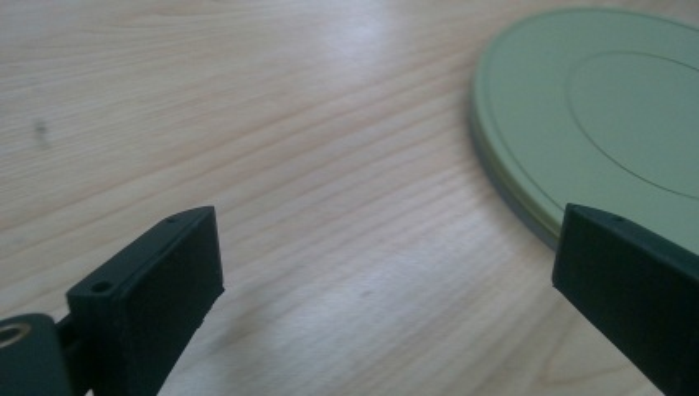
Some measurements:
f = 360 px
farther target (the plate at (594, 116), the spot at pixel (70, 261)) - the plate at (594, 116)
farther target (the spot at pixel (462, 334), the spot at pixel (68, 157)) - the spot at pixel (68, 157)
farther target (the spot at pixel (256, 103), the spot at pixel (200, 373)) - the spot at pixel (256, 103)
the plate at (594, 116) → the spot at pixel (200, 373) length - 174 mm
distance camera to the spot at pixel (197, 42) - 182 mm
